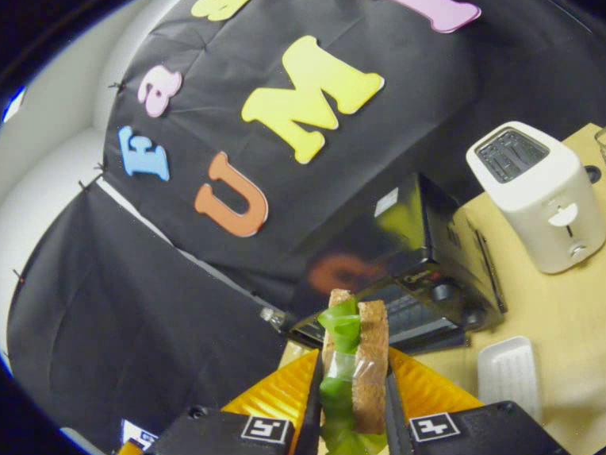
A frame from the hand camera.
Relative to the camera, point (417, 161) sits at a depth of 57.9cm.
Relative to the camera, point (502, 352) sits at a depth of 22.1cm.
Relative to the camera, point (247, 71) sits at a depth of 60.6cm.
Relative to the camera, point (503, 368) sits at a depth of 20.2cm.
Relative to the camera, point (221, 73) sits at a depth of 62.5cm.
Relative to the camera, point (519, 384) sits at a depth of 16.1cm.
